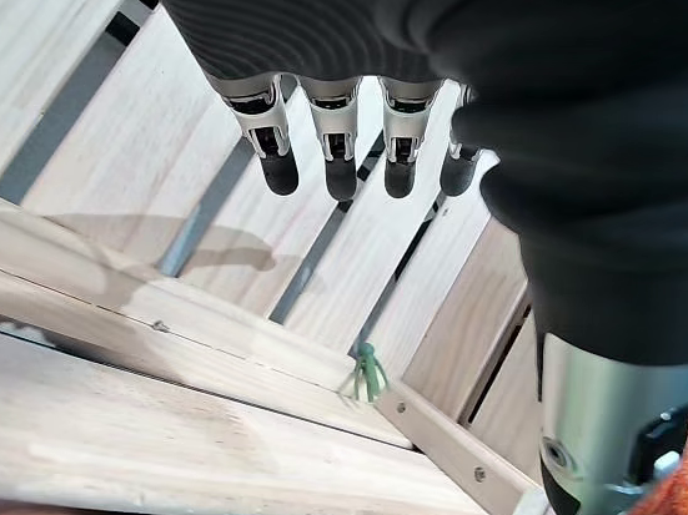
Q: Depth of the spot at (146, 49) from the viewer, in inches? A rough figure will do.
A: About 8 in.
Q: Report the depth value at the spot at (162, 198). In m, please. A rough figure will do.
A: About 0.21 m.
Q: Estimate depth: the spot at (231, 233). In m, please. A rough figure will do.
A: About 0.23 m.
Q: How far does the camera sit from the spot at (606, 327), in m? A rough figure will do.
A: About 0.05 m.
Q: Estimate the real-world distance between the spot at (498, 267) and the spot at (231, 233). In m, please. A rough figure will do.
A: About 0.21 m.
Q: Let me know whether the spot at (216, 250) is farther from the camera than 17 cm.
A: Yes.
